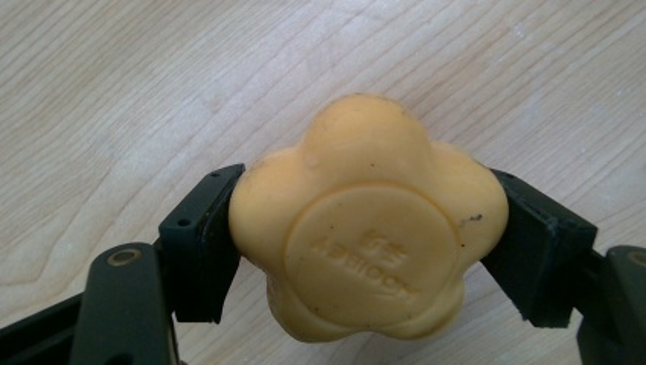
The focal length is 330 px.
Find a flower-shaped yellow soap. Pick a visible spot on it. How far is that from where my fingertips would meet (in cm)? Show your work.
Where the fingertips would meet: pixel (351, 204), depth ~ 11.4 cm
Flower-shaped yellow soap: pixel (369, 209), depth ~ 5.7 cm
Forward = object depth - fingertip depth = 5.7 - 11.4 = -5.7 cm
Right of the fingertips ~ -0.2 cm
Down from the fingertips ~ -0.3 cm
Straight-line distance = sqrt(forward**2 + right**2 + down**2) = sqrt((-5.7)**2 + (-0.2)**2 + (-0.3)**2) = 5.7 cm
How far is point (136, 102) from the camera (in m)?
0.125
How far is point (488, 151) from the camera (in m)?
0.129
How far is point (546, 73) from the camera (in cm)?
12.4
